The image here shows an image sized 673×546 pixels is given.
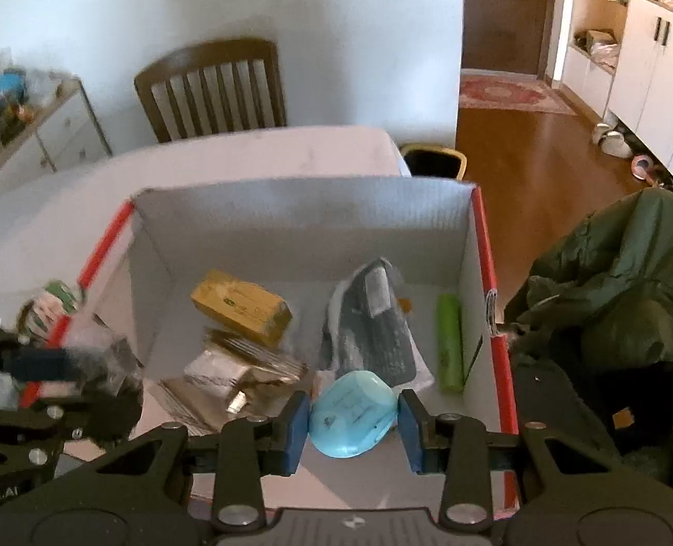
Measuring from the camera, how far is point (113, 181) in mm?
497

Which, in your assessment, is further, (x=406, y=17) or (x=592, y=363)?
(x=406, y=17)

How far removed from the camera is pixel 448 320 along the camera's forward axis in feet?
0.914

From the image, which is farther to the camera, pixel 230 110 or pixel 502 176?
pixel 502 176

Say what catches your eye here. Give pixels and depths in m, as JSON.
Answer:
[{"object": "cardboard box", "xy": [305, 221], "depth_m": 0.291}, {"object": "light-blue case", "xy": [351, 420], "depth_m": 0.118}]

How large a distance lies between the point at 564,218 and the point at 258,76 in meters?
1.165

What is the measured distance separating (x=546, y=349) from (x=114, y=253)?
0.529m

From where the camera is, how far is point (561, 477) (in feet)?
0.188

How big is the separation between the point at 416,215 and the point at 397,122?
38.56 inches

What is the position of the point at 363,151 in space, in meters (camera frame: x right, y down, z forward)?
(0.032, -0.152, 0.470)

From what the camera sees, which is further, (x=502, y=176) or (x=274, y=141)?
(x=502, y=176)

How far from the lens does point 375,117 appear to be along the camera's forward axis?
1.129 m

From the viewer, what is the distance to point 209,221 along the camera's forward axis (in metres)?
0.294

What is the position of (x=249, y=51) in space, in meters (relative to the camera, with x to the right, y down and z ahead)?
(-0.236, -0.596, 0.903)

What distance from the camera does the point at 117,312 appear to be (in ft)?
0.905

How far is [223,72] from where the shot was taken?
938mm

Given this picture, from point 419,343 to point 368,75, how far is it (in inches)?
38.51

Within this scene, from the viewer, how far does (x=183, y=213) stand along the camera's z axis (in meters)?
0.290
